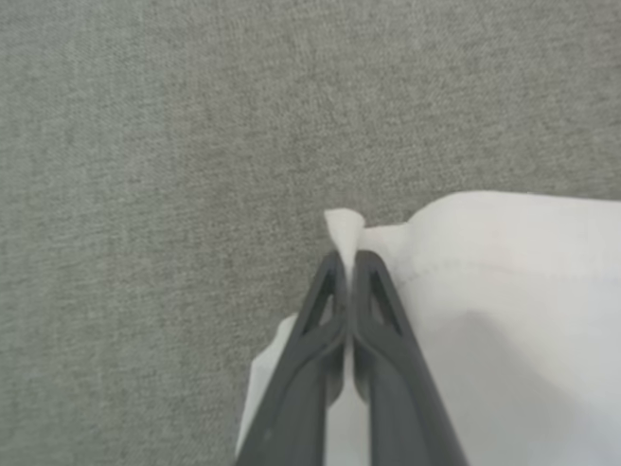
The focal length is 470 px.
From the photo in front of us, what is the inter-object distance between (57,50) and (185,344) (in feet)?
0.306

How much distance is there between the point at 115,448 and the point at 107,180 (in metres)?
0.064

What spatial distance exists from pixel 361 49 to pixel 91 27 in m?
0.079

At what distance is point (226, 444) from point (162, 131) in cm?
7.7

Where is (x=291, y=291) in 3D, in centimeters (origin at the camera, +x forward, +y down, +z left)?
(10.5, 1.3, 0.4)

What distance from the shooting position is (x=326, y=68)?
0.380ft

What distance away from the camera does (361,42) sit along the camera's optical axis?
116 millimetres

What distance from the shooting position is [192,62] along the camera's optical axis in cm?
12.4

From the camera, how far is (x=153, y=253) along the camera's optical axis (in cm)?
11.4

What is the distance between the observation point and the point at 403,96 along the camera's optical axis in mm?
110

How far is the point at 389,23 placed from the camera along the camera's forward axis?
0.116m

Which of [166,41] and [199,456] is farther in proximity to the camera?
[166,41]

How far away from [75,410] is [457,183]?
0.102 metres

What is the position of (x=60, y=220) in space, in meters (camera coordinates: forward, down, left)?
(0.121, -0.003, 0.063)

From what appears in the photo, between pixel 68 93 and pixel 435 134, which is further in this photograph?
pixel 68 93

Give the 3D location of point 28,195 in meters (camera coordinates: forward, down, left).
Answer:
(0.125, -0.010, 0.073)

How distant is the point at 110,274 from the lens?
4.53 inches

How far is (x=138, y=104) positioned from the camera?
124mm

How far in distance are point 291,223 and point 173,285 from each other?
31 mm

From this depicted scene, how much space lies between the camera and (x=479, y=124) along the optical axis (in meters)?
0.105
